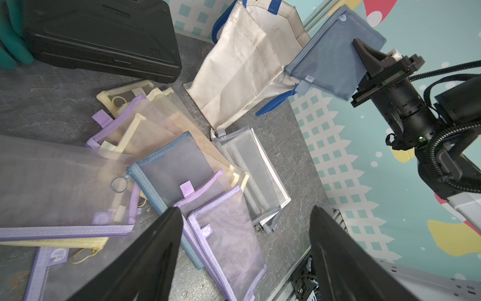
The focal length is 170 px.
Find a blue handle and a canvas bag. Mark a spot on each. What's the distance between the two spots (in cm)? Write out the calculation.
Blue handle: at (281, 97), depth ~ 37.7 cm
Canvas bag: at (264, 36), depth ~ 30.9 cm
Difference in the image plane ~ 9.8 cm
Depth difference = 37.7 - 30.9 = 6.8 cm
Total distance = sqrt(difference in the image plane**2 + depth difference**2) = sqrt(9.8**2 + 6.8**2) = 11.9 cm
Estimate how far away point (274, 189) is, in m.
0.455
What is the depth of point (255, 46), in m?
0.325
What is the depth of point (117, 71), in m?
0.338
